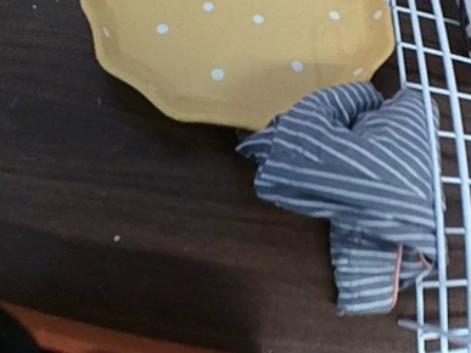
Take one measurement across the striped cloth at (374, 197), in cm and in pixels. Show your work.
Actual span ~ 10.7 cm
Edge pixels: (306, 97), (424, 270)
Span in pixels = sqrt((424 - 306)**2 + (270 - 97)**2) = 209 px
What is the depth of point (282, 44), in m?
0.24
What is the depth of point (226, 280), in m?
0.22
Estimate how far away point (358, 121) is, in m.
0.20
